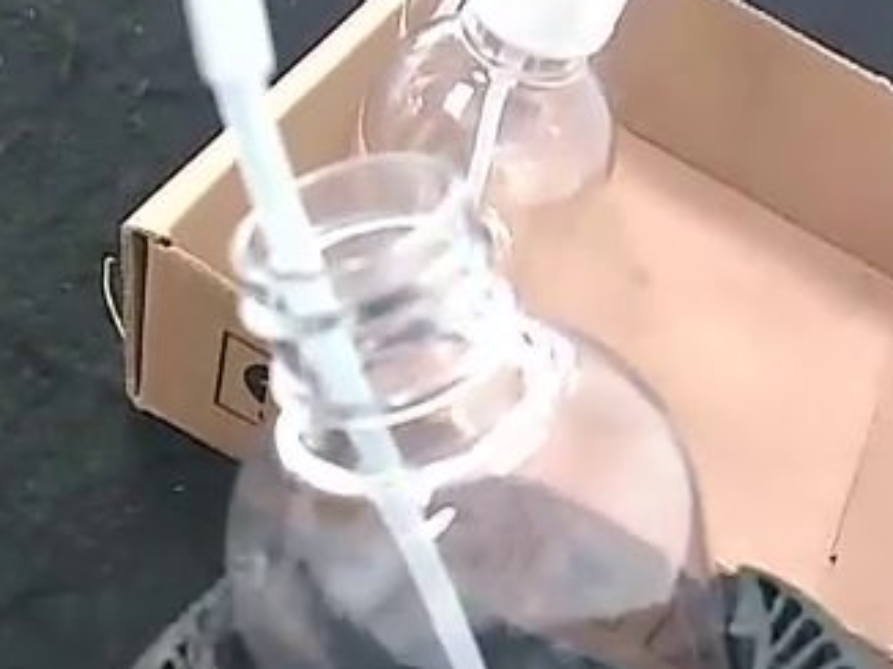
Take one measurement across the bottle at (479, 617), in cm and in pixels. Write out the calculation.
Physical size ≈ 4.1 cm
Edges: (256, 663), (707, 571)
Size in pixels = √((707 - 256)² + (663 - 571)²) = 460 px
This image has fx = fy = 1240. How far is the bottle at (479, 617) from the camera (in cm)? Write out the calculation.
Depth = focal length × physical size / size in pixels = 1240 × 4.1 / 460 = 11.1 cm
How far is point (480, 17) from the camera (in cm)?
17.7
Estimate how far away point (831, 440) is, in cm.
28.6
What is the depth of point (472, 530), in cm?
9.9
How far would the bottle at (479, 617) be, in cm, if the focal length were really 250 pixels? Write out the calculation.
Depth = focal length × physical size / size in pixels = 250 × 4.1 / 460 = 2.2 cm
